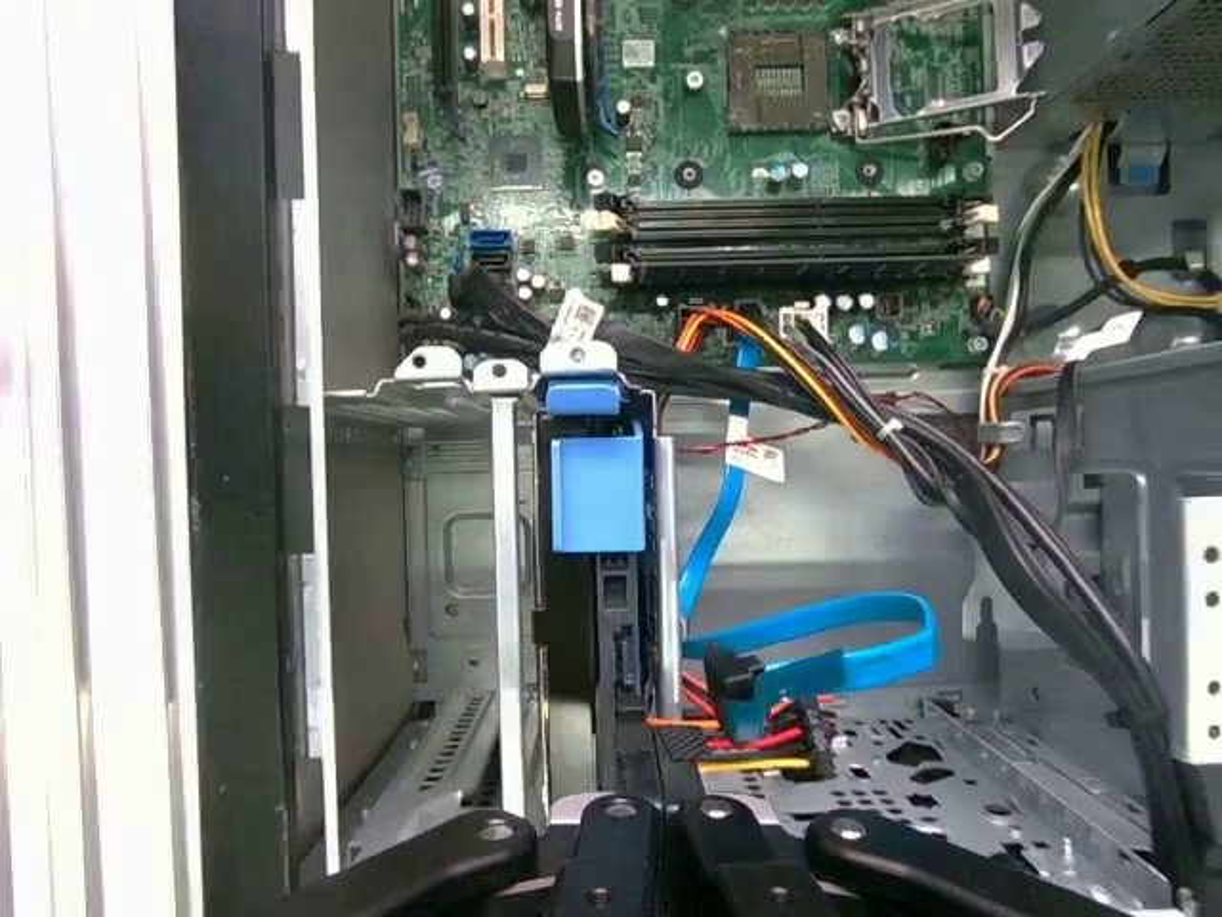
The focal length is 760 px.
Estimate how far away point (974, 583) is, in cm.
27.1
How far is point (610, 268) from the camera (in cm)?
31.1
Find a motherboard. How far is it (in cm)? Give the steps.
Location: (642, 153)
Edge pixels: (401, 182), (988, 182)
Size in the image = 988 - 401 = 587 px
Physical size: about 24.3 cm
Distance = focal length * physical size / size in the image = 760 * 24.3 / 587 = 31.5 cm
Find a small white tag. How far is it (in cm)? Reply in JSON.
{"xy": [760, 459], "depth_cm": 27.0}
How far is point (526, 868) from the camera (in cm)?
10.8
